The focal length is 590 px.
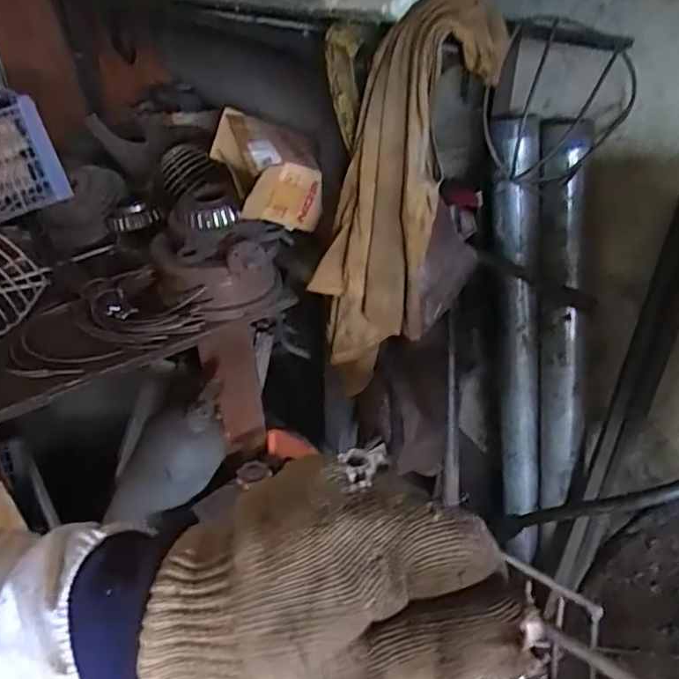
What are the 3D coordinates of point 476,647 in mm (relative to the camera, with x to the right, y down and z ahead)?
(44, 99, 190)

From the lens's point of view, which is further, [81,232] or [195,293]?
[81,232]

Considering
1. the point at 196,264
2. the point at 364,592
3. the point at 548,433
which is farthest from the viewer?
the point at 548,433

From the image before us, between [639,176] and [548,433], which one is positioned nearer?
[639,176]

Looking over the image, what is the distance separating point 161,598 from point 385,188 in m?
0.656

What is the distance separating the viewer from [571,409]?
112.6 cm

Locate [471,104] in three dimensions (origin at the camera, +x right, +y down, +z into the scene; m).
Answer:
(0.259, -0.461, 1.165)

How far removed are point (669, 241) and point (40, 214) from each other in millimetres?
1163

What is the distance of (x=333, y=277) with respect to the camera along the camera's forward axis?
2.916 ft

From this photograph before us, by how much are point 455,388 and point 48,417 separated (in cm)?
100.7

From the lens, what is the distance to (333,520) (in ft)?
0.657

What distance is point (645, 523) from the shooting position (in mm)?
523

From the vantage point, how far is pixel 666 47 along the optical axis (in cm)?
85.7

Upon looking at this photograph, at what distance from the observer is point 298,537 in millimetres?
204

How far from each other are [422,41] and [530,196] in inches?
16.79

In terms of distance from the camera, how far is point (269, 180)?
0.920 m

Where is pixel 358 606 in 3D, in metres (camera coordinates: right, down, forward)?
(0.006, 0.087, 0.193)

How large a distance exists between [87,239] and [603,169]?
3.239ft

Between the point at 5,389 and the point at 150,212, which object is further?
the point at 150,212

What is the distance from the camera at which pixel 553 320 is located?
109.1cm

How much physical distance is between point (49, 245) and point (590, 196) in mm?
1041

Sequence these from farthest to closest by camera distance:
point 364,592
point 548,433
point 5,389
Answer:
point 548,433
point 5,389
point 364,592

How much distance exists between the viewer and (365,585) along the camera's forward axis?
193mm
